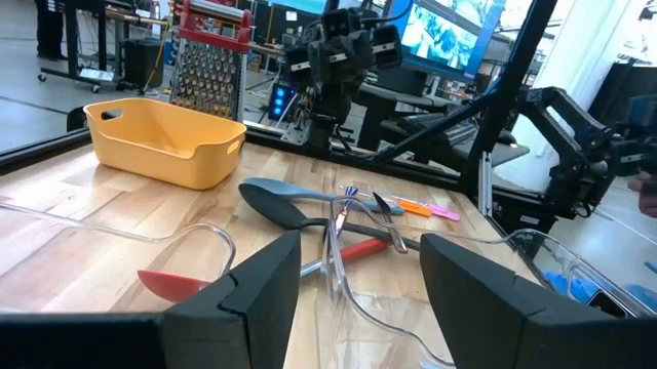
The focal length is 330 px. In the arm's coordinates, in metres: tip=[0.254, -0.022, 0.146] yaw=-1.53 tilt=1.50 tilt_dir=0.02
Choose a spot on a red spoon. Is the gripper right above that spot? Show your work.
Red spoon: pixel (169, 282)
Spot straight below the gripper: below the picture
Offset right in the picture ≈ -0.115 m
Offset up in the picture ≈ 0.132 m
Picture right, in the arm's axes = (cos(yaw), sin(yaw)) = (cos(-1.53), sin(-1.53)) = (0.041, -0.999)
Picture up, in the arm's axes = (-sin(yaw), cos(yaw)) = (0.999, 0.041)
Move = offset right · picture right + offset up · picture up = -0.115 · (0.041, -0.999) + 0.132 · (0.999, 0.041) = (0.127, 0.120) m
Goal = tip + move = (0.254, -0.022) + (0.127, 0.120) = (0.381, 0.098) m
Distance to move = √(0.127² + 0.120²) = 0.175 m
Lined up (within 0.02 m)? 0.175 ≥ 0.02, so no
